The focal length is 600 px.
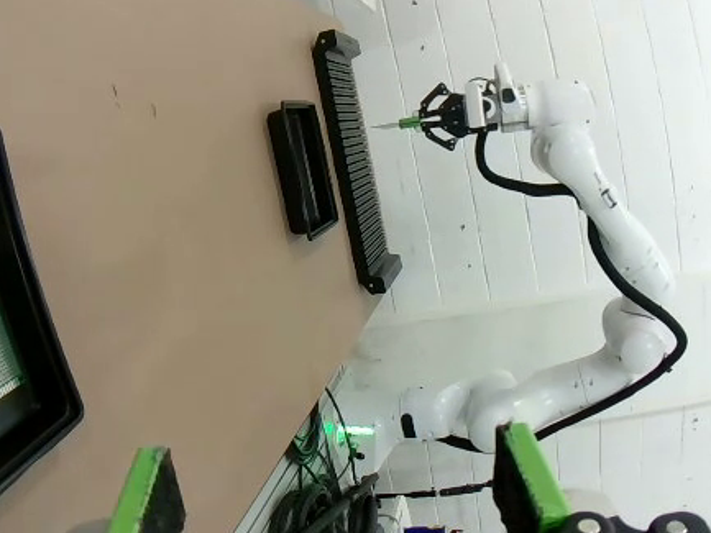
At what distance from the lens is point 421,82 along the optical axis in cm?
212.9

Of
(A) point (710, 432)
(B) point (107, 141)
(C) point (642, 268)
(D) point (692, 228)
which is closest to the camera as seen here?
(B) point (107, 141)

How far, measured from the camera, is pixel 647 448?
2.219 meters

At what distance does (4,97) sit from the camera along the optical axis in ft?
1.092

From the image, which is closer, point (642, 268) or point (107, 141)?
point (107, 141)

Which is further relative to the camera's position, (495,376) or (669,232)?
(669,232)

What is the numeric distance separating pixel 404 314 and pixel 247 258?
5.706 ft

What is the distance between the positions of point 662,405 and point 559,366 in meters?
1.348

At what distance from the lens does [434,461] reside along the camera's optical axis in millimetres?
2334

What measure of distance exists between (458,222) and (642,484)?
141.6 centimetres

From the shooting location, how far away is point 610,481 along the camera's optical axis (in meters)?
2.297

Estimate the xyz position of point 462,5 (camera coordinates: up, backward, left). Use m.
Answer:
(0.961, -2.018, -0.394)

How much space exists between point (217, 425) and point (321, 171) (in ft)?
1.494

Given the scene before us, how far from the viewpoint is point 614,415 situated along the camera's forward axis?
87.66 inches

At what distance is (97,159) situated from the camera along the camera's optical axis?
427 mm

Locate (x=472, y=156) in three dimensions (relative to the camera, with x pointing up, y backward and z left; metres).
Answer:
(0.407, -2.144, -0.432)

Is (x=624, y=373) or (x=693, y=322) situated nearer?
(x=624, y=373)

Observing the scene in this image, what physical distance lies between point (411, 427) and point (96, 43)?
974 millimetres

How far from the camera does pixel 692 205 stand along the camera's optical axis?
1965mm

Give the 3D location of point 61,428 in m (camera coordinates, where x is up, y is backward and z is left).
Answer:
(-0.098, -0.317, 0.176)

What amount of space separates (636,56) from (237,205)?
1.835 meters

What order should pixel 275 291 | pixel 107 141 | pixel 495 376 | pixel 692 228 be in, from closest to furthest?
pixel 107 141 → pixel 275 291 → pixel 495 376 → pixel 692 228

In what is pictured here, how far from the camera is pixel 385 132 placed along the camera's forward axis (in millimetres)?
2211
